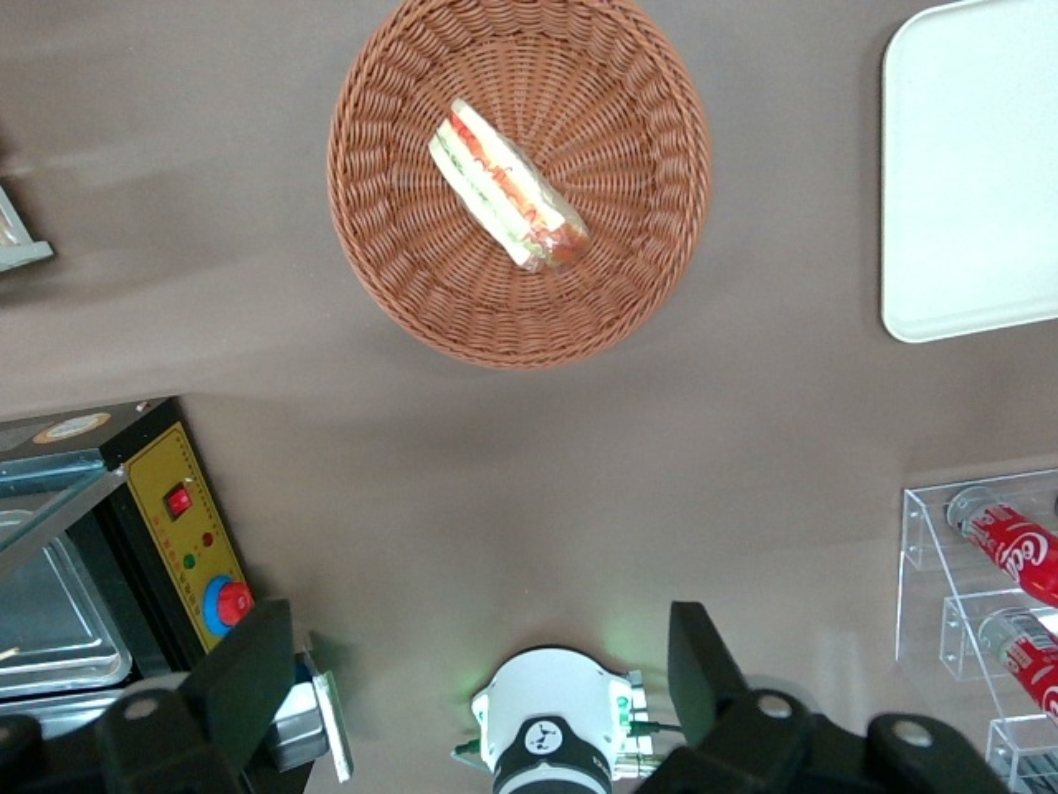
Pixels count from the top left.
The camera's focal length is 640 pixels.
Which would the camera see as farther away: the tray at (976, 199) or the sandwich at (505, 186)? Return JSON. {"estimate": "tray"}
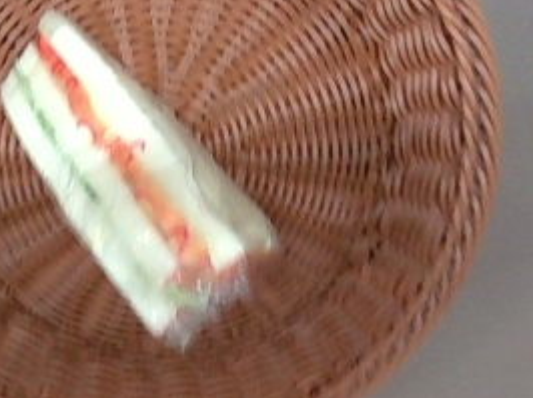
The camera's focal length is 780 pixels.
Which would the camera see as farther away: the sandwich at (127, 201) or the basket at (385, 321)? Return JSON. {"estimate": "basket"}
